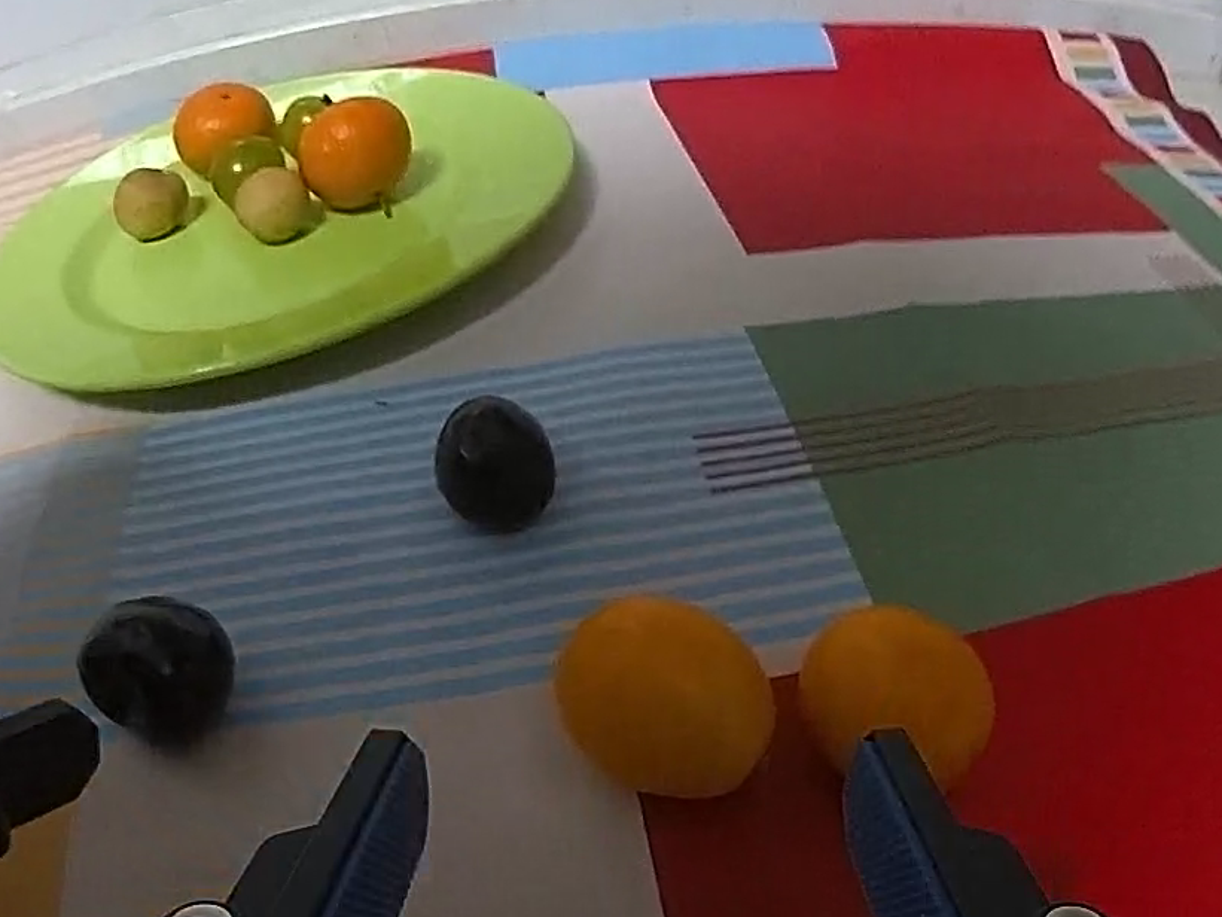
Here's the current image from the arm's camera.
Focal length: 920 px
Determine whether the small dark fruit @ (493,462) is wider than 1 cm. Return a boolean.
true

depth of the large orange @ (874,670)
~14.2 cm

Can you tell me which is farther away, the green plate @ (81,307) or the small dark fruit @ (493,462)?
the green plate

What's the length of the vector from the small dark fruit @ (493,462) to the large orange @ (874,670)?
~8.7 cm

